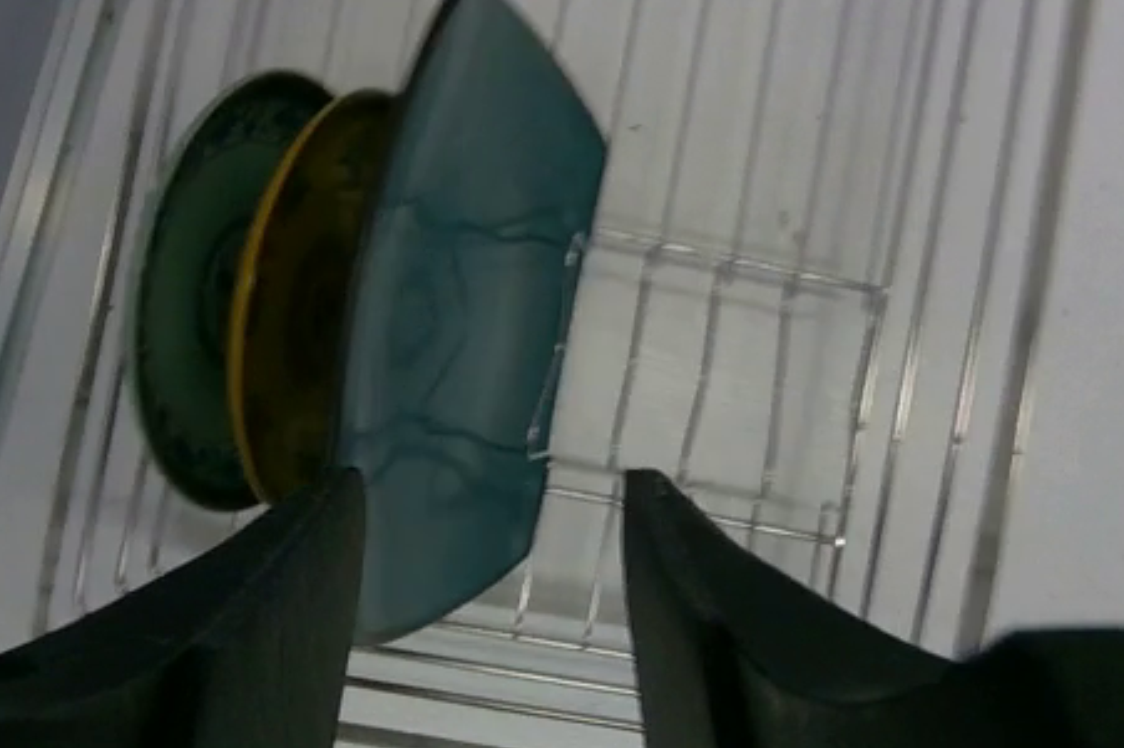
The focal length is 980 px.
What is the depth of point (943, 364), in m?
0.441
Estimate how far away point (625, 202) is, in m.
0.425
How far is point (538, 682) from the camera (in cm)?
42.1
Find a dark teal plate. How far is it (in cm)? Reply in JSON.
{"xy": [414, 334], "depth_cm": 24.9}
